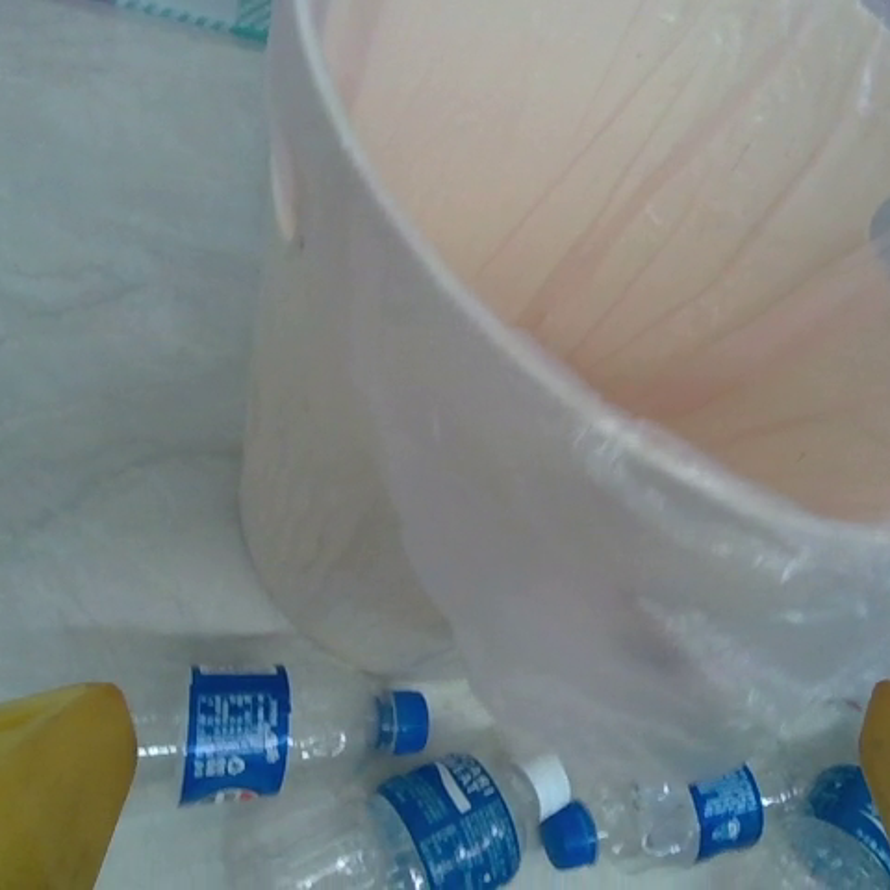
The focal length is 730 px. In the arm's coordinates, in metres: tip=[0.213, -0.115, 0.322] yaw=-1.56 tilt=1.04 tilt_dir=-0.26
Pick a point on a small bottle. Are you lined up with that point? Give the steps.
Small bottle: pixel (227, 733)
Where the gripper would land if it went straight down: (226, 828)
Offset right in the picture ~ -0.012 m
Offset up in the picture ~ 0.032 m
Picture right, in the arm's axes = (cos(yaw), sin(yaw)) = (cos(-1.56), sin(-1.56)) = (0.011, -1.000)
Picture up, in the arm's axes = (-sin(yaw), cos(yaw)) = (1.000, 0.011)
Move = offset right * picture right + offset up * picture up = -0.012 * (0.011, -1.000) + 0.032 * (1.000, 0.011) = (0.032, 0.012) m
New position = tip + move = (0.213, -0.115) + (0.032, 0.012) = (0.245, -0.103) m
Distance to move = sqrt(0.032**2 + 0.012**2) = 0.034 m
Lined up (within 0.02 m)? 0.034 >= 0.02, so no
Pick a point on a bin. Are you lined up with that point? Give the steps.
Bin: pixel (720, 529)
Where the gripper would land if it went straight down: (226, 828)
Offset right in the picture ~ 0.051 m
Offset up in the picture ~ 0.038 m
Picture right, in the arm's axes = (cos(yaw), sin(yaw)) = (cos(-1.56), sin(-1.56)) = (0.011, -1.000)
Picture up, in the arm's axes = (-sin(yaw), cos(yaw)) = (1.000, 0.011)
Move = offset right * picture right + offset up * picture up = 0.051 * (0.011, -1.000) + 0.038 * (1.000, 0.011) = (0.039, -0.051) m
New position = tip + move = (0.213, -0.115) + (0.039, -0.051) = (0.252, -0.166) m
Distance to move = sqrt(0.039**2 + (-0.051)**2) = 0.064 m
Lined up (within 0.02 m)? 0.064 >= 0.02, so no
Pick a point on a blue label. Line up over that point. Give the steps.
Blue label: pixel (449, 801)
Where the gripper would land if it went straight down: (226, 828)
Offset right in the picture ~ 0.087 m
Offset up in the picture ~ 0.009 m
Picture right, in the arm's axes = (cos(yaw), sin(yaw)) = (cos(-1.56), sin(-1.56)) = (0.011, -1.000)
Picture up, in the arm's axes = (-sin(yaw), cos(yaw)) = (1.000, 0.011)
Move = offset right * picture right + offset up * picture up = 0.087 * (0.011, -1.000) + 0.009 * (1.000, 0.011) = (0.010, -0.087) m
New position = tip + move = (0.213, -0.115) + (0.010, -0.087) = (0.223, -0.202) m
Distance to move = sqrt(0.010**2 + (-0.087)**2) = 0.088 m
Lined up already (within 0.02 m)? 0.088 >= 0.02, so no
